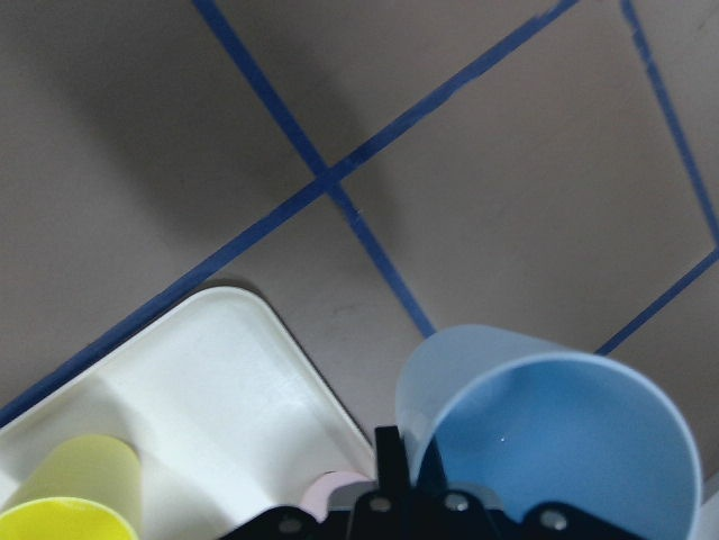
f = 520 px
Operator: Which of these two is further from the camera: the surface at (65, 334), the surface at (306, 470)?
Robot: the surface at (306, 470)
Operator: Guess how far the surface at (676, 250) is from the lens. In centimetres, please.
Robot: approx. 43.9cm
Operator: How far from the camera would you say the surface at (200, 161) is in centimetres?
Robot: approx. 32.0cm
